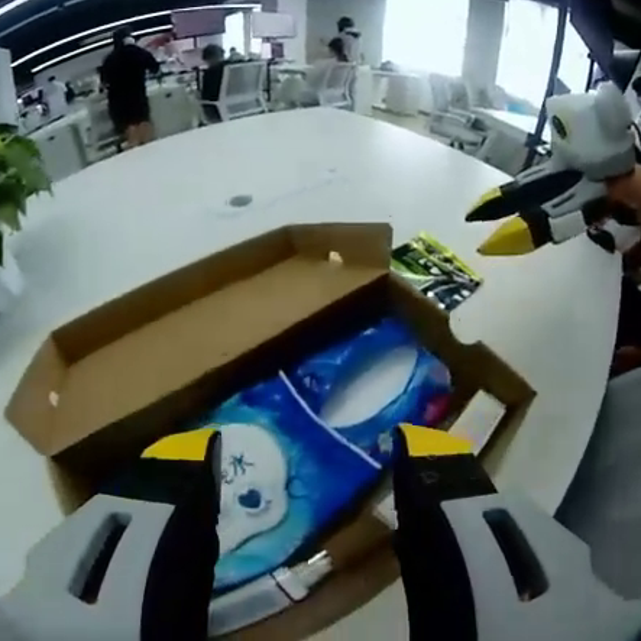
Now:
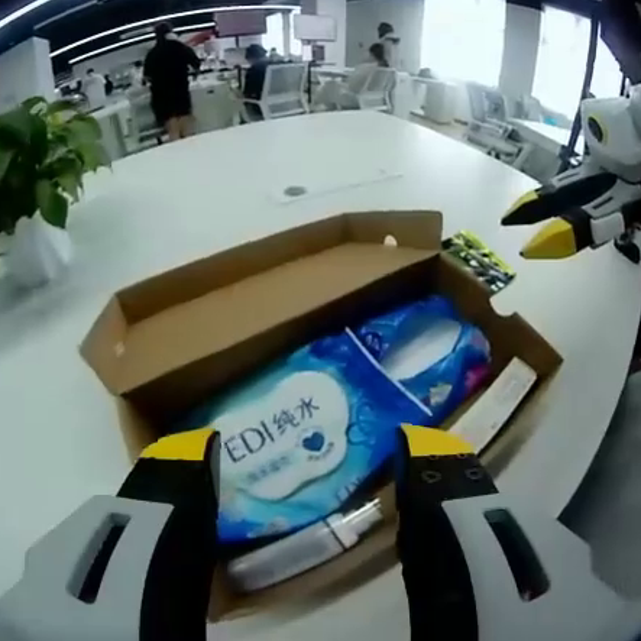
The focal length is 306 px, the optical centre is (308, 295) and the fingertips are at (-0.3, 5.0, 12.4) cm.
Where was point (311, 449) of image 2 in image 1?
[248, 506]
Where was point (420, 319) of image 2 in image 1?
[369, 350]
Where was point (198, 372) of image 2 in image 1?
[130, 425]
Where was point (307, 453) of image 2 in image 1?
[245, 510]
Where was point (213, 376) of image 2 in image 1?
[144, 428]
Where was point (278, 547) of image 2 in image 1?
[228, 599]
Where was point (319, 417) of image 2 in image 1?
[253, 473]
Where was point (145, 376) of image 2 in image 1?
[77, 435]
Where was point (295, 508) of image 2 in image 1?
[242, 561]
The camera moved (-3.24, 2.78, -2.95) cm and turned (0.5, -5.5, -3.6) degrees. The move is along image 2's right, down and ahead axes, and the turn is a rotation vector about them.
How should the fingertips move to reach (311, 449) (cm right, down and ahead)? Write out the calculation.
In image 1: (248, 506)
Lens distortion: too large to triangulate
Depth by eye ≈ 19.1 cm
Right of the camera ≈ 0.2 cm
Down from the camera ≈ 10.5 cm
From the fingertips = (right, down, depth) − fingertips = (0.2, 10.5, 19.1) − (-0.3, 5.0, 12.4) = (0.5, 5.5, 6.7) cm
Would the fingertips close on that exact spot? no
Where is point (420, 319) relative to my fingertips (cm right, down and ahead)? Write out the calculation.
In image 1: (369, 350)
Lens distortion: small
Corrected for the turn = (369, 350) rotated by (-0.5, 5.5, 3.6) degrees = (397, 359)
Shift in y = 359 − 319 = 40 px
Pixels from centre = 359 − 295 = 64 px
Depth = (focal length × move down − pixels from centre × move ahead) ÷ shift = (306 × 2.78 − 64 × (-2.95)) ÷ 40 = (850.68 − (-188.8)) ÷ 40 = 1039.48 ÷ 40 = 26.0 cm
Right of the camera ≈ 10.0 cm
Down from the camera ≈ 2.1 cm
From the fingertips = (right, down, depth) − fingertips = (10.0, 2.1, 26.0) − (-0.3, 5.0, 12.4) = (10.3, -2.9, 13.6) cm
Would the fingertips close on that exact spot? no
